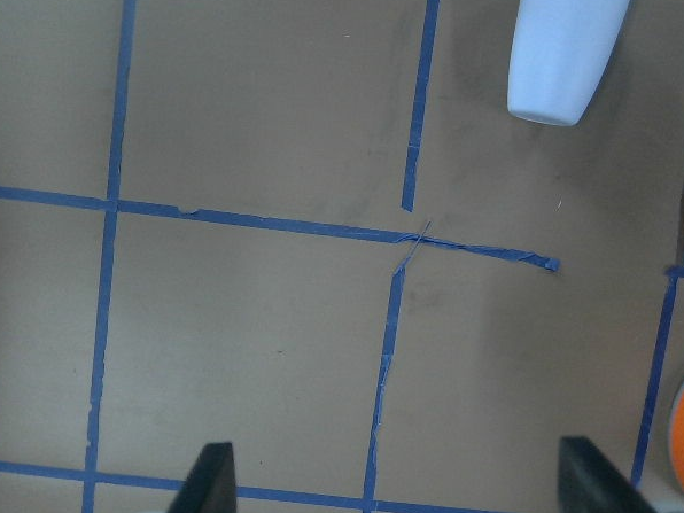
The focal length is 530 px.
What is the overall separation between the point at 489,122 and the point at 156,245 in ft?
0.964

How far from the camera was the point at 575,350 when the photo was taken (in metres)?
0.455

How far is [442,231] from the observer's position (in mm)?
446

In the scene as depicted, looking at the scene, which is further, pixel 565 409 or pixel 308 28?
pixel 565 409

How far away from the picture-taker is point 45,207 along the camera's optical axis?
443 mm

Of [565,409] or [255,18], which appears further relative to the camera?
[565,409]

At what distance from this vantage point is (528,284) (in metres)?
0.450

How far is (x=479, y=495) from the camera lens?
466 mm

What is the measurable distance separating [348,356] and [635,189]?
0.280 metres

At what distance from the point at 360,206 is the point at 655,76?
0.877 ft

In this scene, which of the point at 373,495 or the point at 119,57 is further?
the point at 373,495

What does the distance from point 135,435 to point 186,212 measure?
197mm

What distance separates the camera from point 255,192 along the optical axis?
0.442 metres

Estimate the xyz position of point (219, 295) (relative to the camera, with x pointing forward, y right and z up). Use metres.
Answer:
(0.450, -0.103, -0.033)

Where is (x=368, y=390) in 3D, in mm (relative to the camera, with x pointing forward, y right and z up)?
(457, 23, -116)

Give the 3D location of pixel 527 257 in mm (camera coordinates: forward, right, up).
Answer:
(448, 157, -1)

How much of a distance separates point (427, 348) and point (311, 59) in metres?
0.259

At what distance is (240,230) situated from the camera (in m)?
0.445

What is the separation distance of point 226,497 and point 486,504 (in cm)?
39.8

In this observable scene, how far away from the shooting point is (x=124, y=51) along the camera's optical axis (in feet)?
1.418

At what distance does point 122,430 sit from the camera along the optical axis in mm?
459
